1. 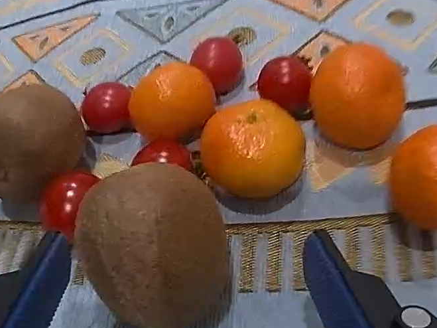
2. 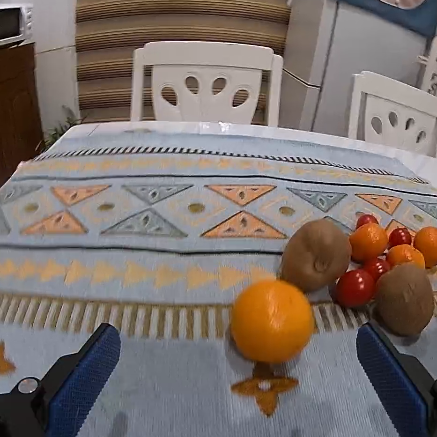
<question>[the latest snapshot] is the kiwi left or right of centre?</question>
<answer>right</answer>
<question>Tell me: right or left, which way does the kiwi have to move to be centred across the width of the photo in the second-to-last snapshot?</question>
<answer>right</answer>
